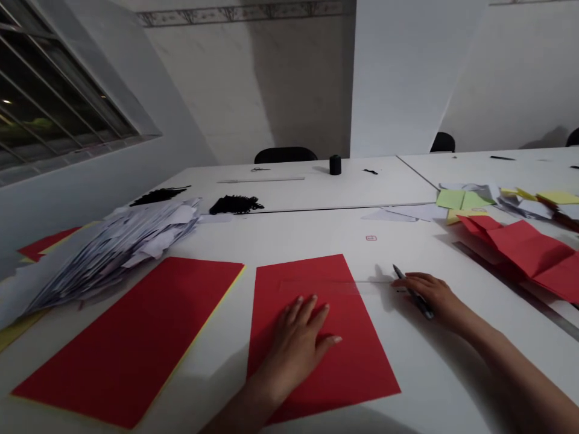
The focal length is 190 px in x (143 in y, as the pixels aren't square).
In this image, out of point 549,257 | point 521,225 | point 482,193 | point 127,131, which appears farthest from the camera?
point 127,131

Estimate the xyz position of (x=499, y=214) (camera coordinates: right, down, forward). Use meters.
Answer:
(0.645, -0.009, 0.480)

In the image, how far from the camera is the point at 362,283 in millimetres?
385

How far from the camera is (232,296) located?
1.376 ft

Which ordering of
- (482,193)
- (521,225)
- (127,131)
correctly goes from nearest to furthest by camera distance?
(521,225), (482,193), (127,131)

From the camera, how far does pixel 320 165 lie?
0.986 m

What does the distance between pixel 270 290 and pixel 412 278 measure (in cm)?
28.7

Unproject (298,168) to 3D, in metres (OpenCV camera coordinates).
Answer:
(0.050, -0.334, 0.986)

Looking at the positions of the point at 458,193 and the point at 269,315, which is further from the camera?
the point at 458,193

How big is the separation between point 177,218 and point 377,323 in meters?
0.550

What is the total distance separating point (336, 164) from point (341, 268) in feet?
2.061

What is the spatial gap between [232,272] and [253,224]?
7.88 inches

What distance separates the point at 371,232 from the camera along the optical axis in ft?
1.675

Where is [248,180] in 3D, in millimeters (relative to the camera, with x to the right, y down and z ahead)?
(-181, -229, 940)

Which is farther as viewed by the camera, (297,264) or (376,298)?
(297,264)

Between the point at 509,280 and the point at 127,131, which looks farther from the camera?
the point at 127,131

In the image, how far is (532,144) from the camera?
1.554m

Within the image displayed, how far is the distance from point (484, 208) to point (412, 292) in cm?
51.5

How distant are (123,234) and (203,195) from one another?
35.9 centimetres

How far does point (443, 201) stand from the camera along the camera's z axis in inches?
22.33

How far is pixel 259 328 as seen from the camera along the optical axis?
13.96 inches

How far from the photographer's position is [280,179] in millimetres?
912

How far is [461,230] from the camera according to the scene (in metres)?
0.453
